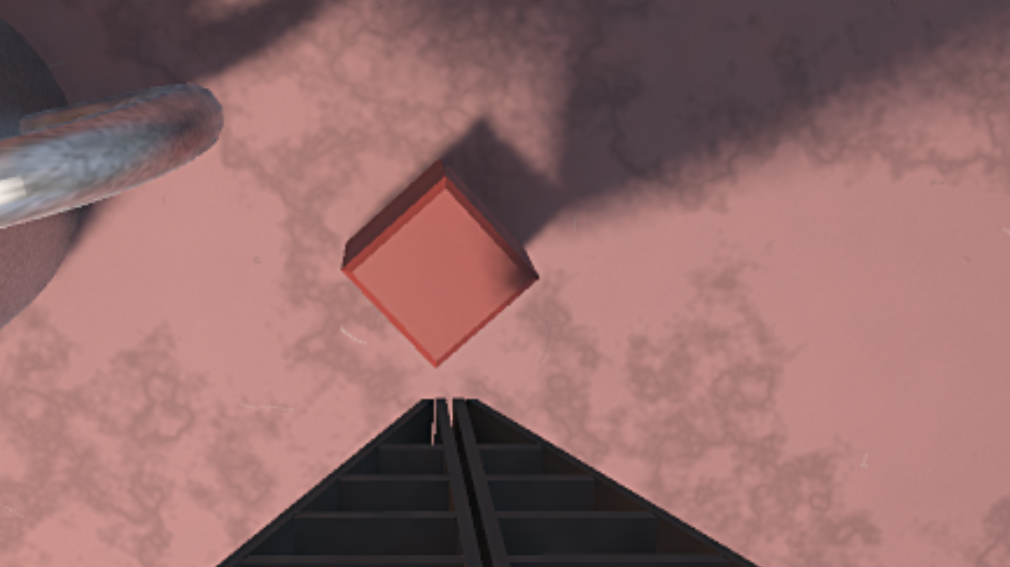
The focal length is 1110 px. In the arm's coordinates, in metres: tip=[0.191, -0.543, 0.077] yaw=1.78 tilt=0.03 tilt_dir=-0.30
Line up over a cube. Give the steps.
Cube: pixel (437, 264)
Where the gripper would land: (437, 344)
Offset right in the image ≈ 0.000 m
Offset up in the image ≈ 0.014 m
Image right, in the arm's axes = (cos(yaw), sin(yaw)) = (cos(1.78), sin(1.78)) = (-0.208, 0.978)
Image up, in the arm's axes = (-sin(yaw), cos(yaw)) = (-0.978, -0.208)
Move = offset right · image right + offset up · image up = 0.000 · (-0.208, 0.978) + 0.014 · (-0.978, -0.208) = (-0.014, -0.003) m
New position = tip + move = (0.191, -0.543) + (-0.014, -0.003) = (0.177, -0.546) m
Length of the move = √((-0.014)² + (-0.003)²) = 0.014 m
Lined up before the move (within 0.02 m)? 0.014 < 0.02, so yes
